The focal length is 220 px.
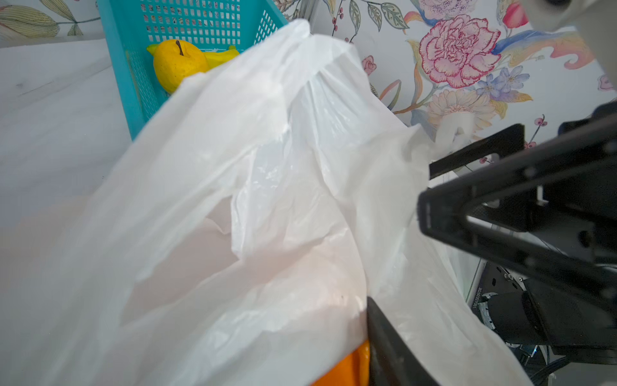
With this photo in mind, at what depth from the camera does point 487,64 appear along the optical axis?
0.455m

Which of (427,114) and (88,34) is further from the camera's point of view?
(427,114)

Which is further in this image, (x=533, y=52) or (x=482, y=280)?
(x=533, y=52)

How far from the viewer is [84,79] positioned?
12.70 inches

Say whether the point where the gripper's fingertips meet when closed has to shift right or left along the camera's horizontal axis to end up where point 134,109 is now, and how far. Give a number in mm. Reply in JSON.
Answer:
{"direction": "left", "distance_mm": 157}

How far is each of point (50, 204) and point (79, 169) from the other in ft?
0.151

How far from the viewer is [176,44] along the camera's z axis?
1.043 ft

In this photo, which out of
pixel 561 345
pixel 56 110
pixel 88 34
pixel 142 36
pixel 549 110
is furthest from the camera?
pixel 549 110

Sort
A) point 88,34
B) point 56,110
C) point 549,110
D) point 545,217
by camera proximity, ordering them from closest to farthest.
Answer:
point 545,217 → point 56,110 → point 88,34 → point 549,110

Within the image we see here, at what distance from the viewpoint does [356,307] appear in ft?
0.266

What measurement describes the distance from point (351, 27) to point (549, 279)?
0.712 metres

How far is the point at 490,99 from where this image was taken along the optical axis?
1.562 feet

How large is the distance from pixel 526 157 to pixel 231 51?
0.469 meters

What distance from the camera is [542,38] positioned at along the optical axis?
0.393 meters

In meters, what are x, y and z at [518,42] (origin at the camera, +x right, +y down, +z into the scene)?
(0.409, -0.258, 0.414)

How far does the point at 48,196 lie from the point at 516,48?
0.763m

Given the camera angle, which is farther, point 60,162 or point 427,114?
point 427,114

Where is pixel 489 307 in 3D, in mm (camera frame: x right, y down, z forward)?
(287, 175, 337)

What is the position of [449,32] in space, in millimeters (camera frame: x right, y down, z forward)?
(318, -320, 476)

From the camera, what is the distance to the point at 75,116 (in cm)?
29.2

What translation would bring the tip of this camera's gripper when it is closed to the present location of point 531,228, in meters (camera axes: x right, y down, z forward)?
(0.148, -0.026, 0.047)

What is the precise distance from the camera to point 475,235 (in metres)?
0.076

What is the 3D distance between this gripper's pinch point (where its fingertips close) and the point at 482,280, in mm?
432

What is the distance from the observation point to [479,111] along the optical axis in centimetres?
49.8

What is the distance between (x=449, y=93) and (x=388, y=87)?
154 mm

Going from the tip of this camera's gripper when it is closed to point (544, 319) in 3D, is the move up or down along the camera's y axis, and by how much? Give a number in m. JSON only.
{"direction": "down", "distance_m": 0.102}

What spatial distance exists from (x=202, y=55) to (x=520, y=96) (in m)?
0.611
